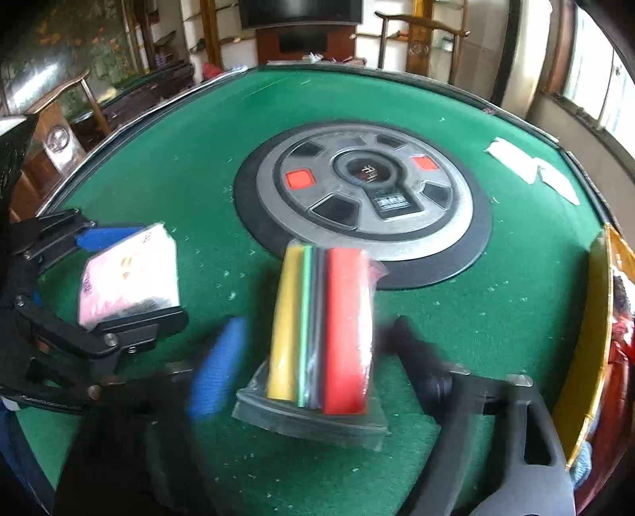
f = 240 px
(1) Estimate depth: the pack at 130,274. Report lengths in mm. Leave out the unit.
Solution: 108
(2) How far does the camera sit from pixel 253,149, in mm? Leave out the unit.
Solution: 212
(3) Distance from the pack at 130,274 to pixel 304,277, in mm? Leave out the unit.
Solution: 98
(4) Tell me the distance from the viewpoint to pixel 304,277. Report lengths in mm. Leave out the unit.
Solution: 105
